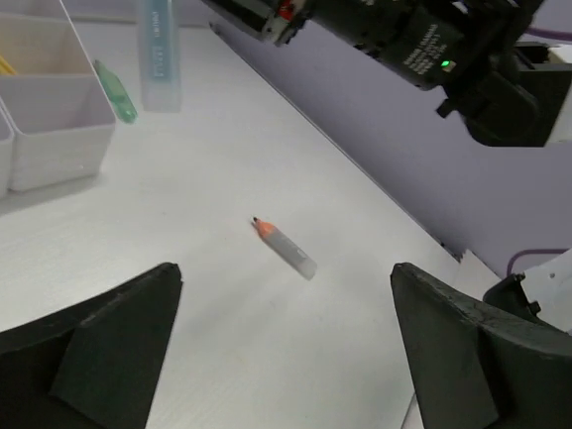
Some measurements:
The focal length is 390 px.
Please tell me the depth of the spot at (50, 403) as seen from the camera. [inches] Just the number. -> 2.9
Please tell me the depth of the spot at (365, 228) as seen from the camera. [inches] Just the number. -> 24.8
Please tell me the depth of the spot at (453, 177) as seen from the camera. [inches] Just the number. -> 28.8
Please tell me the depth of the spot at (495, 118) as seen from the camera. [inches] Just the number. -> 10.3
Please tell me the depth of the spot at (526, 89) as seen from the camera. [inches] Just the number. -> 10.0
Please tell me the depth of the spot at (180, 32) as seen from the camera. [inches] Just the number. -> 29.4
